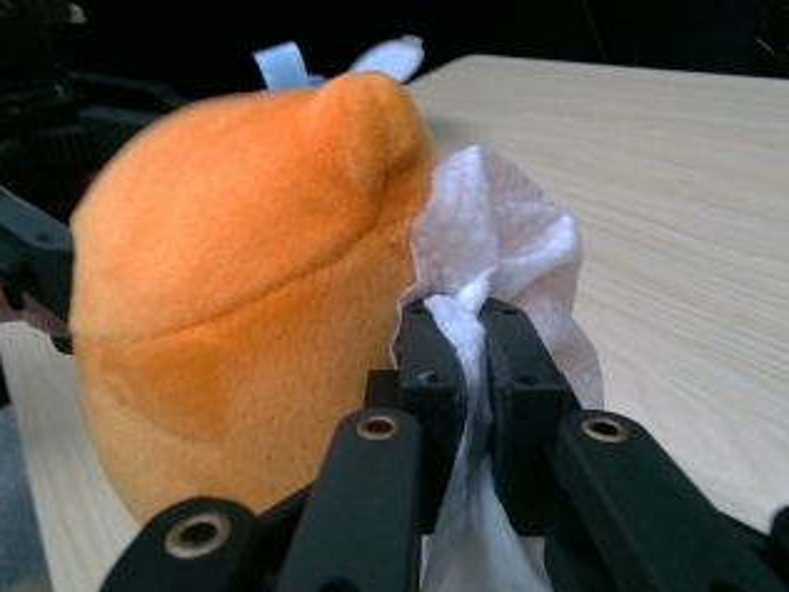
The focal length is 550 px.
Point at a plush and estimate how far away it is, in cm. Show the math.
Location: (248, 211)
Endpoints: (72, 312), (410, 282)
Span in pixels = √((410 - 72)² + (312 - 282)²) = 339 px
True span ≈ 7.8 cm
Distance = focal length × true span / span in pixels = 550 × 7.8 / 339 = 12.7 cm
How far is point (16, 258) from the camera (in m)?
0.130
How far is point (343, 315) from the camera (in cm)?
12.5
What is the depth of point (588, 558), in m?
0.066
